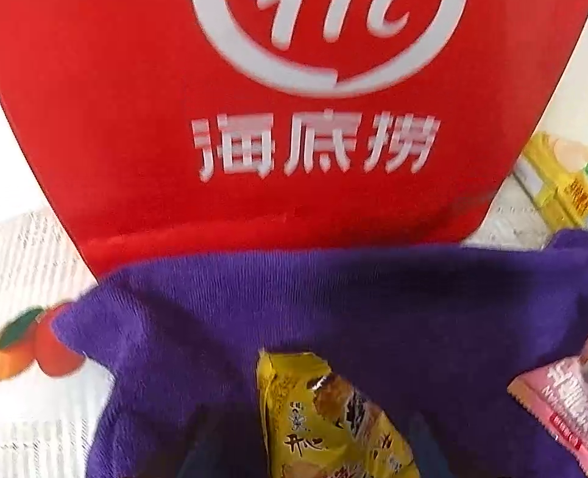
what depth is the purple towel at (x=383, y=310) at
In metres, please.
0.178 m
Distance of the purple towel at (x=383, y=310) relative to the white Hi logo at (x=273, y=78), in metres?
0.119 m
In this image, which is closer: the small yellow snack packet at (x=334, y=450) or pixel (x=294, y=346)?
the small yellow snack packet at (x=334, y=450)
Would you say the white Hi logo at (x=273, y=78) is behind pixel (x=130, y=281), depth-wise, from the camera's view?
no
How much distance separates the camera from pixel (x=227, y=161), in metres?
0.142 m
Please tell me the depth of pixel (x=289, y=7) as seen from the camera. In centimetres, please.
9.8 cm
